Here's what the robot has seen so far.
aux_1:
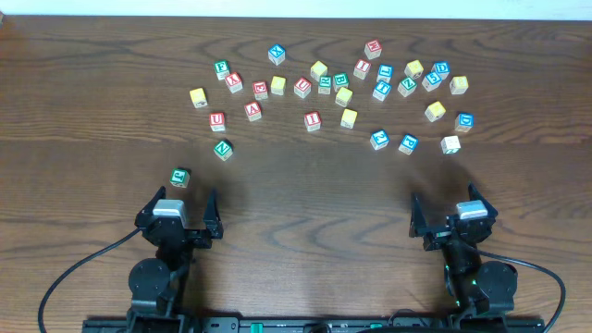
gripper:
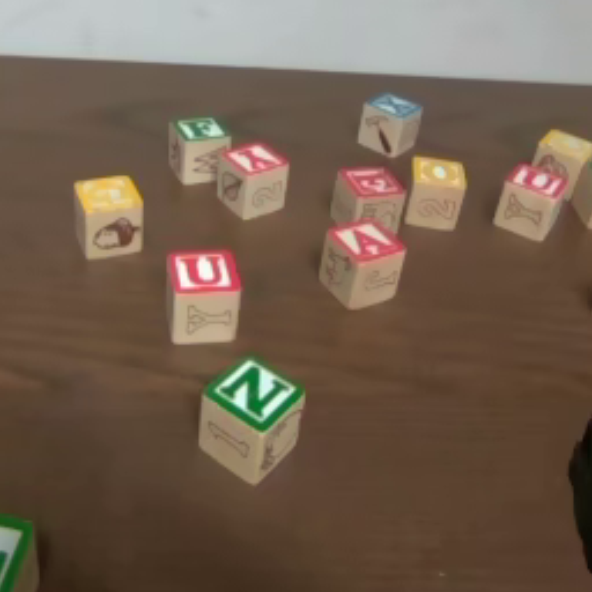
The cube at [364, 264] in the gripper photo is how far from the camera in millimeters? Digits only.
358
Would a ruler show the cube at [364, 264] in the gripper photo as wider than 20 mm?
yes
